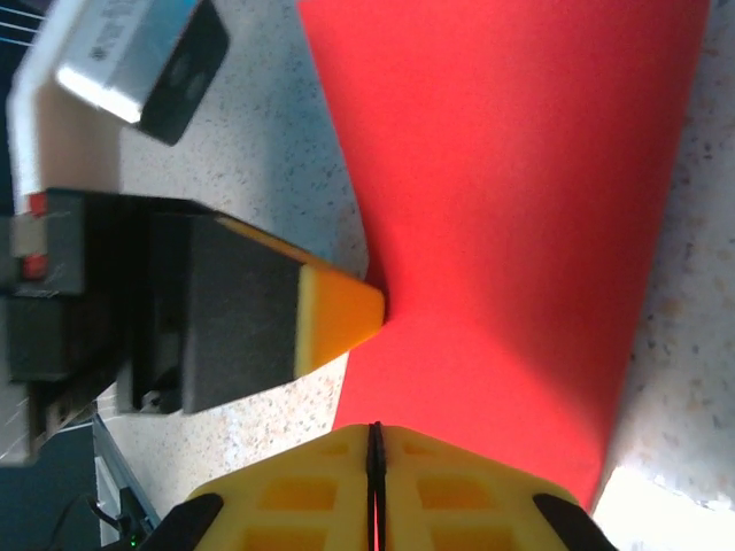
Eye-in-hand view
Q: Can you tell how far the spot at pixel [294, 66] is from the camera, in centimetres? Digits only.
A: 19.5
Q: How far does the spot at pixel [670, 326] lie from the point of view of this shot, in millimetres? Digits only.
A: 95
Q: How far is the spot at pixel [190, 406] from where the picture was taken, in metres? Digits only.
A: 0.131
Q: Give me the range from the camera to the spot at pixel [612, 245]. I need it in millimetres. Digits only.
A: 102
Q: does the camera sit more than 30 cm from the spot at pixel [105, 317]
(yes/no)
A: No
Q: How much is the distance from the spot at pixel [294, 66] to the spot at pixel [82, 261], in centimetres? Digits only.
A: 13.3
